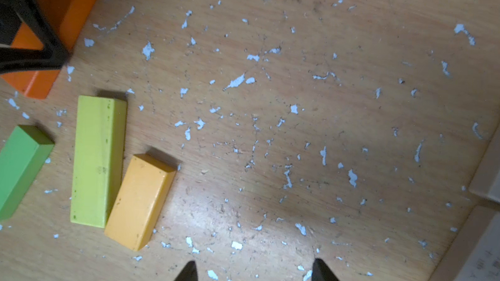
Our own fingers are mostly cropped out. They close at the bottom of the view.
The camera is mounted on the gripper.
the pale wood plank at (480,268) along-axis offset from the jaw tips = 24 mm
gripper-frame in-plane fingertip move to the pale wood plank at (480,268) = 141 mm right, 29 mm down
